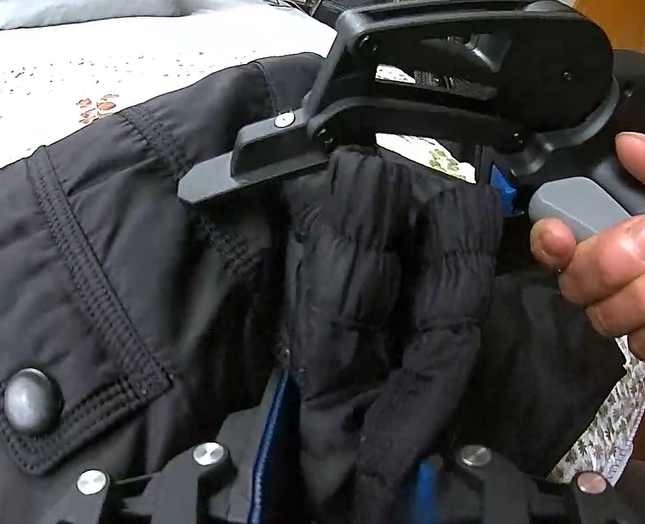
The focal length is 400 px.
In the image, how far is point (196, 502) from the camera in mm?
62

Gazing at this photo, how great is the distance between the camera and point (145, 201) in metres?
0.137

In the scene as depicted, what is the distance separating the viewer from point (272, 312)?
13.6cm

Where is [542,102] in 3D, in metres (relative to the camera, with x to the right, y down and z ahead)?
(0.064, -0.049, 0.097)

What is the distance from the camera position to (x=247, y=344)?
132 millimetres

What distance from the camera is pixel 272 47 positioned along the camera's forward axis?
0.771 m

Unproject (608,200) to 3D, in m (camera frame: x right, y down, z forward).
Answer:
(0.094, -0.022, 0.104)

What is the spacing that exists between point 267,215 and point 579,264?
0.343ft

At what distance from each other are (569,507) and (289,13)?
144.8 cm

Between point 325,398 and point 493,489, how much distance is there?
46mm

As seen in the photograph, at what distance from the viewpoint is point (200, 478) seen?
0.069m

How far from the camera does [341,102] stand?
3.74 inches

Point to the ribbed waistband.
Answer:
(387,277)

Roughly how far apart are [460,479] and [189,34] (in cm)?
89.0

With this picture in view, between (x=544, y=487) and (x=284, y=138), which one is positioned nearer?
(x=544, y=487)

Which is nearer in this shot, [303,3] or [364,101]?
[364,101]

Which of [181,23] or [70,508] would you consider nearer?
[70,508]

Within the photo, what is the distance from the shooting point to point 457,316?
8.6 cm
